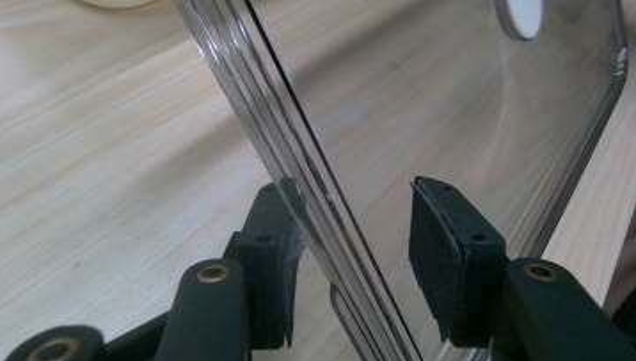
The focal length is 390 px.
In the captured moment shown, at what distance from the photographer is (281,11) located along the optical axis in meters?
0.210

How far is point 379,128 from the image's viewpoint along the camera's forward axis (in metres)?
0.191

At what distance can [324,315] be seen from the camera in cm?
13.8

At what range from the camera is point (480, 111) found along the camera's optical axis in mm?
223

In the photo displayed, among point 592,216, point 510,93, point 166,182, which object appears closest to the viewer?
point 166,182

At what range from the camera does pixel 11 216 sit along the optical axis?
0.410 feet

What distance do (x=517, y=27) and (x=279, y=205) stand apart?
25.9cm

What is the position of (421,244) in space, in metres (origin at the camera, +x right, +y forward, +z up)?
(0.026, 0.095, -0.016)

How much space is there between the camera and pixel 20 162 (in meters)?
0.133

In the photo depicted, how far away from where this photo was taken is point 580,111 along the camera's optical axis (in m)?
0.251

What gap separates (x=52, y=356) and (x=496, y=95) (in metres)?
0.244

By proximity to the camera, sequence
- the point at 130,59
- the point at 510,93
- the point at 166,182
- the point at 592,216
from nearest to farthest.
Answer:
the point at 166,182, the point at 130,59, the point at 592,216, the point at 510,93

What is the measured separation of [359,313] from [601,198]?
19.5 centimetres

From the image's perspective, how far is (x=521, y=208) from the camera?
0.641 feet

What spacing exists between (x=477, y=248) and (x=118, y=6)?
0.180 metres

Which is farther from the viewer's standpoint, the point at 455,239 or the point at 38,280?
the point at 38,280

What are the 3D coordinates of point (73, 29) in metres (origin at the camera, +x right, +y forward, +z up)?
(-0.105, 0.166, 0.065)

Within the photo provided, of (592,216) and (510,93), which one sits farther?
(510,93)

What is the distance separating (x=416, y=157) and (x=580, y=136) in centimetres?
12.4

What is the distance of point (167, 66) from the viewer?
0.171 metres

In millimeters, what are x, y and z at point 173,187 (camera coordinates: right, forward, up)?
(-55, 145, -3)

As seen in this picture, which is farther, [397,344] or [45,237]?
[45,237]

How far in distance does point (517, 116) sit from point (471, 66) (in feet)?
0.136
